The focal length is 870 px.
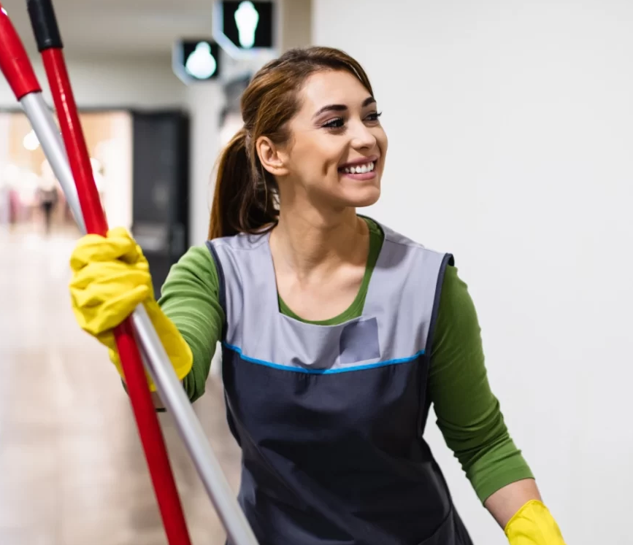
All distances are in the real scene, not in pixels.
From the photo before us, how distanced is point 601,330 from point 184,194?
7.33m

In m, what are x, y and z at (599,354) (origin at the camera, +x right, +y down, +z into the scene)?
(0.59, 0.17, 1.82)

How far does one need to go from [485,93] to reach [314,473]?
1.30 m

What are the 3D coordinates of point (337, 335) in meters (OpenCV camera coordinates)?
(0.03, 0.09, 1.30)

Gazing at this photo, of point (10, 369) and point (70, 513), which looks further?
point (10, 369)

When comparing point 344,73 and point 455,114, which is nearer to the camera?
point 344,73

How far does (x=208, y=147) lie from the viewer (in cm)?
766

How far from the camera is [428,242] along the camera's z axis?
2.68 metres

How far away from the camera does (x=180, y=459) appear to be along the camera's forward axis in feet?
13.9

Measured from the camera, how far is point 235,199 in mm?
1567

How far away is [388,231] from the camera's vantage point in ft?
4.72

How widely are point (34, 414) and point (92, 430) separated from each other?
49 cm

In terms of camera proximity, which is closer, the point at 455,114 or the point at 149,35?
the point at 455,114

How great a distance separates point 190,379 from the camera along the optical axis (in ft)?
3.91

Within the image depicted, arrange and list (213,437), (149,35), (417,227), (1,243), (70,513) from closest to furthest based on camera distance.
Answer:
(417,227) < (70,513) < (213,437) < (149,35) < (1,243)

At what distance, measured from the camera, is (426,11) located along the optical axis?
2.61m

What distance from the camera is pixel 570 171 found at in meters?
1.90

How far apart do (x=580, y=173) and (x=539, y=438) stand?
0.66 metres

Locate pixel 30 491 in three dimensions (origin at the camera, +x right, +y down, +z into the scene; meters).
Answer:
(-1.23, 0.94, 3.77)

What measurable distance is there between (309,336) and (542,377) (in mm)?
965

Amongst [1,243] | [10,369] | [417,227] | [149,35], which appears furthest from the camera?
[1,243]

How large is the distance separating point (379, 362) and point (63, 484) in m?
2.95

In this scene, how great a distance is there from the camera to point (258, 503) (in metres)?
1.38
